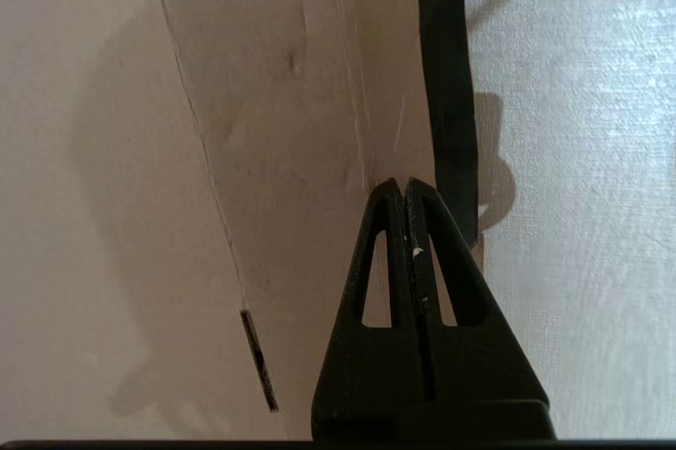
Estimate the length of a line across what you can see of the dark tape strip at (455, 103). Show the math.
Real size ≈ 2.2 cm
Opposite edges: (429, 106), (474, 102)
Size in pixels = √((474 − 429)² + (106 − 102)²) = 45 px
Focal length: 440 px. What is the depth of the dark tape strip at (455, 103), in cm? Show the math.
Distance from the camera = focal length × real size ÷ size in pixels = 440 × 2.2 ÷ 45 = 21.5 cm
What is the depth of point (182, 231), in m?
0.249
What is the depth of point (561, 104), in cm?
20.3
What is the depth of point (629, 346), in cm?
24.2
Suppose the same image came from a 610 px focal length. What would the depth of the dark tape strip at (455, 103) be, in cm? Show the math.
Distance from the camera = focal length × real size ÷ size in pixels = 610 × 2.2 ÷ 45 = 29.8 cm
